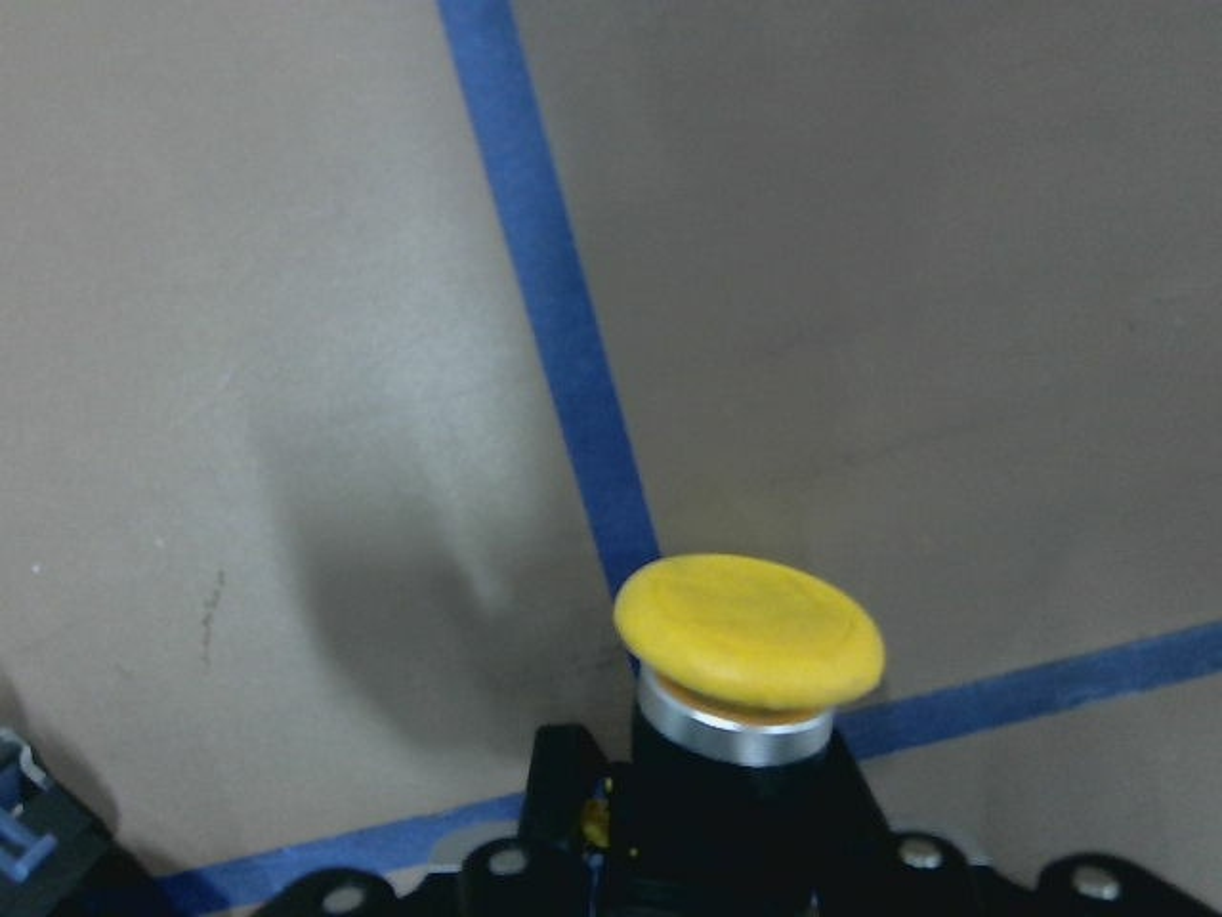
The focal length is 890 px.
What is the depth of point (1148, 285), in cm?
13.9
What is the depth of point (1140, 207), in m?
0.14
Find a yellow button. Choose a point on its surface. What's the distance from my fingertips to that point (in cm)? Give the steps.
Where the fingertips would meet: pixel (684, 779), depth: about 16.0 cm
Yellow button: pixel (745, 631), depth: about 12.5 cm
Ahead = object depth - fingertip depth = 12.5 - 16.0 = -3.5 cm
Right of the fingertips: about 0.6 cm
Down from the fingertips: about -3.4 cm
Distance = sqrt(ahead^2 + right^2 + down^2) = sqrt((-3.5)^2 + 0.6^2 + (-3.4)^2) = 4.9 cm
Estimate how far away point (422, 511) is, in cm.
14.5
